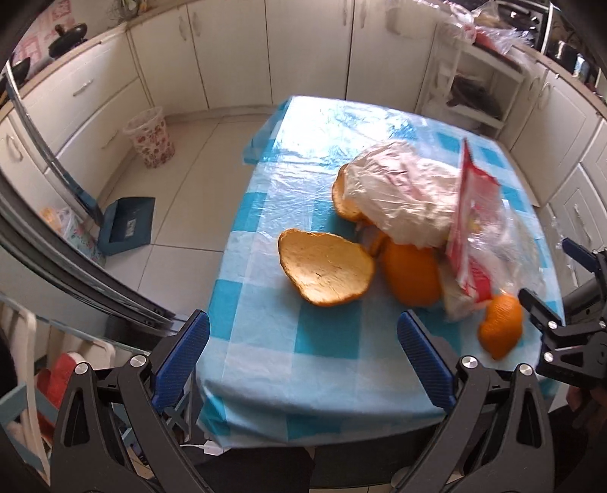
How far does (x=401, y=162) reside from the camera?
7.59 inches

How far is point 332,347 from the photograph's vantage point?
0.18 metres

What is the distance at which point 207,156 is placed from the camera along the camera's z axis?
0.95 meters

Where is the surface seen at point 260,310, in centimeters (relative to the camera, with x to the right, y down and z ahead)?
(-3.7, 5.7, 19.9)

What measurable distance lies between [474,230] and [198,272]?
0.71 m

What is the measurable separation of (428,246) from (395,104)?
1101mm

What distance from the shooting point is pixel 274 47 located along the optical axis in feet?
2.47

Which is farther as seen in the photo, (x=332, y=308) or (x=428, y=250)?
(x=332, y=308)

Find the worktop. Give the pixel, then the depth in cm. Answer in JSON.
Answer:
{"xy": [265, 341], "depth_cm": 18.4}

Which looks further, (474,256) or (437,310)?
(437,310)

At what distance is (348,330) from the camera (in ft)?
0.63

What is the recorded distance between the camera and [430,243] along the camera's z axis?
154 mm

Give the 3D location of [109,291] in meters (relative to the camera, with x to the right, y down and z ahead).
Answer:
(-0.383, 0.091, 0.340)

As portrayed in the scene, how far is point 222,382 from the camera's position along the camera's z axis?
0.533 ft

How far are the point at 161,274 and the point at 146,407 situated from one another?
0.76m

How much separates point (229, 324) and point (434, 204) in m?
0.20

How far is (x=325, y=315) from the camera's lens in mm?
198

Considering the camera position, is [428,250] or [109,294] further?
[109,294]
